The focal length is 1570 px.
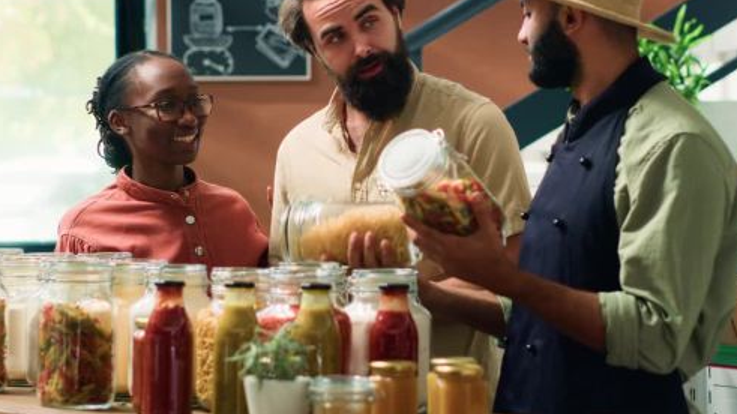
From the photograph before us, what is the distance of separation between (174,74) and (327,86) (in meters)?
2.91

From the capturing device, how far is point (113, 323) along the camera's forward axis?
2401 millimetres

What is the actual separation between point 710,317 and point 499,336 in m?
0.46

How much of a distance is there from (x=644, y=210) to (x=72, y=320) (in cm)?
89

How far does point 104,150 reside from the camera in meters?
3.45

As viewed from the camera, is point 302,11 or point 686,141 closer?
point 686,141

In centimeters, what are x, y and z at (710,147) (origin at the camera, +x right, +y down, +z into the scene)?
(53, -9, 247)

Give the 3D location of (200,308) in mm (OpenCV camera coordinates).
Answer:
(-257, 155, 2407)

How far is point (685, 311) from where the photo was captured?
2.42 metres

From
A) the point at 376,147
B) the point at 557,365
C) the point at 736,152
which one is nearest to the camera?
the point at 557,365

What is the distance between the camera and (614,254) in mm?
2559

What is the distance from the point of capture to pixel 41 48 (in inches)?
240

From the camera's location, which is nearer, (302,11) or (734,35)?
(302,11)

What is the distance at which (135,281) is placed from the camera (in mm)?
2505

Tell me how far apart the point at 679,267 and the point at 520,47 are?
3.91 m

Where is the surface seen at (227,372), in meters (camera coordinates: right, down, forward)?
(-0.20, 0.23, 2.21)

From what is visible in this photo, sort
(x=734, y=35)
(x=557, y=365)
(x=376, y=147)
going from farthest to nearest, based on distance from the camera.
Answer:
(x=734, y=35) > (x=376, y=147) > (x=557, y=365)

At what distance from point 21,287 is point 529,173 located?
9.69ft

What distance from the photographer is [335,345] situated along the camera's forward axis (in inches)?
86.3

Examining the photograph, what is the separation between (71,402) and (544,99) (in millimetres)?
3738

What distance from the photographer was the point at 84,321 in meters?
2.37

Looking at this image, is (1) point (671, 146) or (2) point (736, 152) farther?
(2) point (736, 152)

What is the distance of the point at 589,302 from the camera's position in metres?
2.43
